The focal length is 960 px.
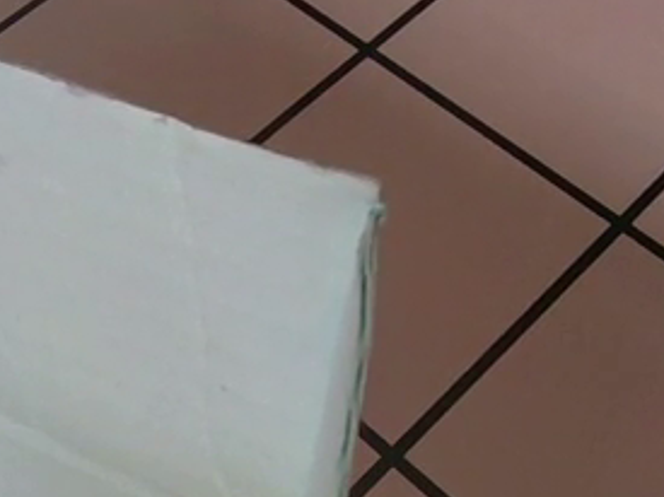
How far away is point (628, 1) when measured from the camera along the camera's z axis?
0.337 meters

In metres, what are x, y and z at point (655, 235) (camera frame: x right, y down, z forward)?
(0.093, -0.003, 0.287)

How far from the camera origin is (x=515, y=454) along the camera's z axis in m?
0.249

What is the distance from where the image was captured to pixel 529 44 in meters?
0.327

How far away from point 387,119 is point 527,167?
46 millimetres

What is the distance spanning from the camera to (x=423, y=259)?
0.281 m

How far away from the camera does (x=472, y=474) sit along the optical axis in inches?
9.70

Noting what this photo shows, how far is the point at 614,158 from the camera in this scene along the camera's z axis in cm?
30.2

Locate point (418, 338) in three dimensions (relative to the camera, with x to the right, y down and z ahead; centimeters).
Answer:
(2.4, 2.6, 26.8)

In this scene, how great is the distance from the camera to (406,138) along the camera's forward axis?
12.02 inches

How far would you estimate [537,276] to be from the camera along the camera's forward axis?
10.98 inches

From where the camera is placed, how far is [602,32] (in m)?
0.330

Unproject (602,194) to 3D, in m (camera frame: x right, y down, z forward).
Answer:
(0.080, -0.015, 0.295)
